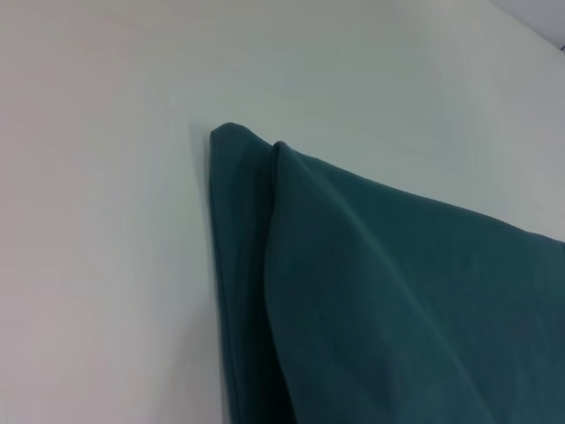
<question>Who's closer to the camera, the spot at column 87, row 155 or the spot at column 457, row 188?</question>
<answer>The spot at column 87, row 155</answer>
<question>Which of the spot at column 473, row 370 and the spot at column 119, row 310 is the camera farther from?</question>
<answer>The spot at column 473, row 370</answer>
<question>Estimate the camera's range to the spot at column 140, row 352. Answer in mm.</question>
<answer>199 mm</answer>
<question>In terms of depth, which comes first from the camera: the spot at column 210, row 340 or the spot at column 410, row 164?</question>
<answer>The spot at column 210, row 340</answer>
